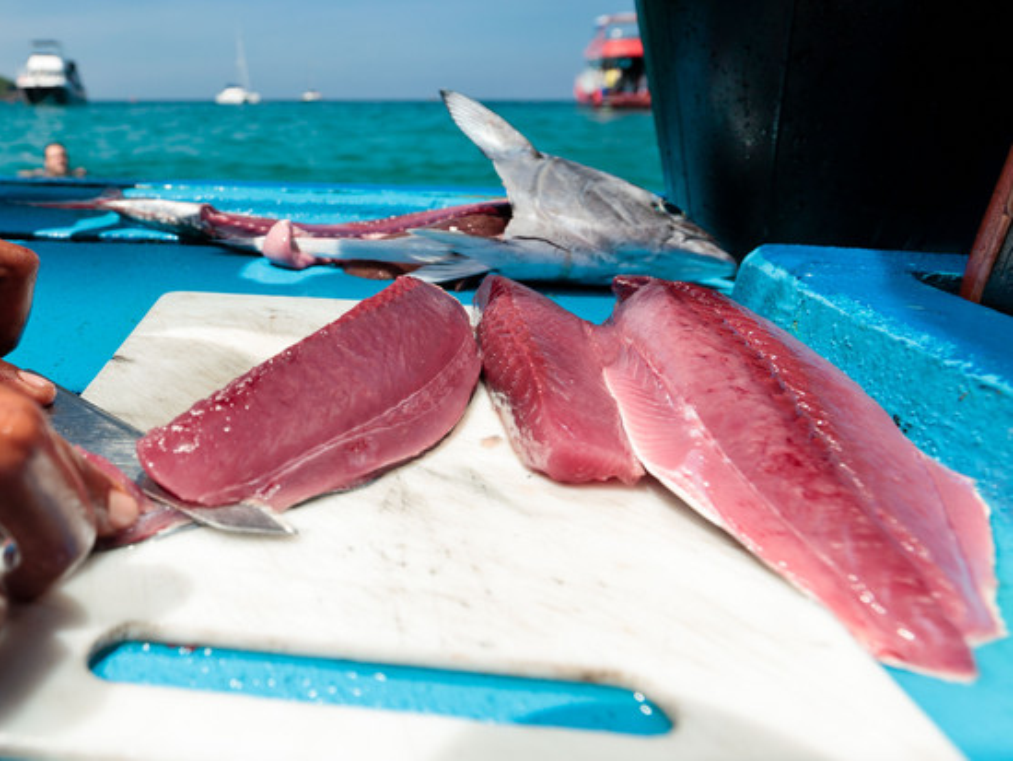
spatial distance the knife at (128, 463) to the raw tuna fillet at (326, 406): 0.088 m.
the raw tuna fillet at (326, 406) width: 0.071 m.
